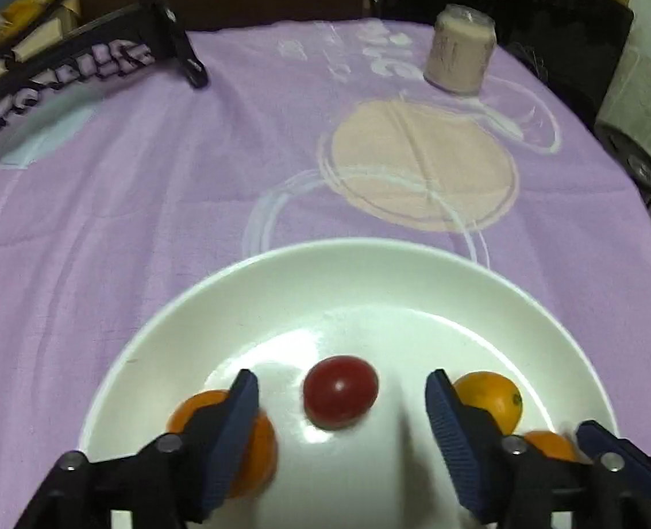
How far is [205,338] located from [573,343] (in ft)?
0.593

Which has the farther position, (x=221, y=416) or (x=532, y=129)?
(x=532, y=129)

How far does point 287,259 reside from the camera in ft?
0.535

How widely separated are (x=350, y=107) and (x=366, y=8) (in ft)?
2.649

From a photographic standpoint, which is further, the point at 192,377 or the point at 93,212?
the point at 93,212

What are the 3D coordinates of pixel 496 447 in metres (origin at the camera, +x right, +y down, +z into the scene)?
(0.040, 0.043, 0.069)

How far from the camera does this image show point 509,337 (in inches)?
6.26

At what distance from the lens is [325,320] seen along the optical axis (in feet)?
0.554

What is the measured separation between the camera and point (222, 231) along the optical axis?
21.3 centimetres

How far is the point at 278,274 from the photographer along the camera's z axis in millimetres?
163

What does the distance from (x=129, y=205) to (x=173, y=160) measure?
5.2 centimetres

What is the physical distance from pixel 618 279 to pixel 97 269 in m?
0.369

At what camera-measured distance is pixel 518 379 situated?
0.154 meters

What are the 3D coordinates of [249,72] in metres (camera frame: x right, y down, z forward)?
(-0.082, -0.204, 0.329)

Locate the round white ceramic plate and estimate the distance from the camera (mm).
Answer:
(540, 311), 153 mm

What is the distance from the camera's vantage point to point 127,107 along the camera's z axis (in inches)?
11.84

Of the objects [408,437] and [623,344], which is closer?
[408,437]

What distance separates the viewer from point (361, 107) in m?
0.295

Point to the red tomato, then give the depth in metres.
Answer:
(340, 392), 0.132 metres
